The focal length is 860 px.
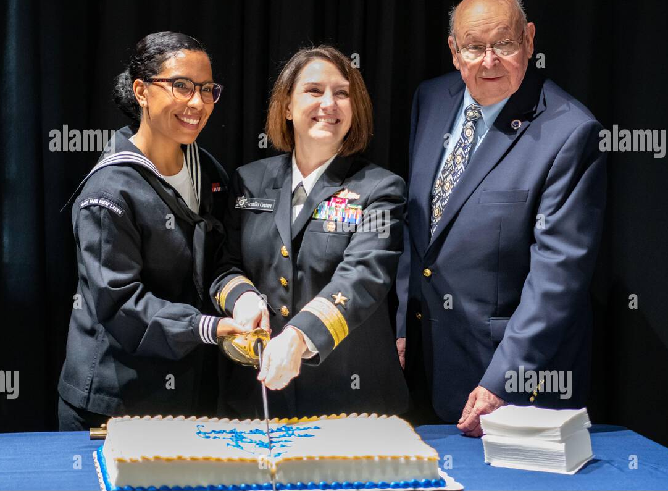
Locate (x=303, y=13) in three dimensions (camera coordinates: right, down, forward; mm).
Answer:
(-121, -922, 3416)

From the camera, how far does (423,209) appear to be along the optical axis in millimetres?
2966

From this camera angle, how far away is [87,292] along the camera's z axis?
280 cm

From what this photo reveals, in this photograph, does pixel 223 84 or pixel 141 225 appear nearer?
pixel 141 225

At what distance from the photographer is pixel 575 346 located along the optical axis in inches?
115

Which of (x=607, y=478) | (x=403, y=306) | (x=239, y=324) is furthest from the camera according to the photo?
(x=403, y=306)

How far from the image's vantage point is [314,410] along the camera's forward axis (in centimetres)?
285

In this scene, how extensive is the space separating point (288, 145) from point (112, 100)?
85 cm

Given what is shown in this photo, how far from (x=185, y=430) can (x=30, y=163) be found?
1677 millimetres

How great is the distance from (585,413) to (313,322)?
2.67 ft

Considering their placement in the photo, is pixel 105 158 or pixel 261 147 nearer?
pixel 105 158

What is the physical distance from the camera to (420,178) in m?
3.01

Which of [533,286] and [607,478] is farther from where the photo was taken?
[533,286]

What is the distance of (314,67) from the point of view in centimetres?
284

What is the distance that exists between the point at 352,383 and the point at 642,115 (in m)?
1.66

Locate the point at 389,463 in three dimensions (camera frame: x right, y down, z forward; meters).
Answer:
(0.13, 0.49, 1.93)

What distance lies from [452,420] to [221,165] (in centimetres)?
129

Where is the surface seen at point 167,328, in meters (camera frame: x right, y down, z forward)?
(-0.51, 0.25, 2.60)

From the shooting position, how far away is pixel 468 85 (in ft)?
9.68

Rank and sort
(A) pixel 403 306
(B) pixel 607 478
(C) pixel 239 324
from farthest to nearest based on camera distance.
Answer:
(A) pixel 403 306 > (C) pixel 239 324 > (B) pixel 607 478

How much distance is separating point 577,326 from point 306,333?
3.22 feet

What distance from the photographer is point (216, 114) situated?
3.52 meters

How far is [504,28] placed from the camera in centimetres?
287
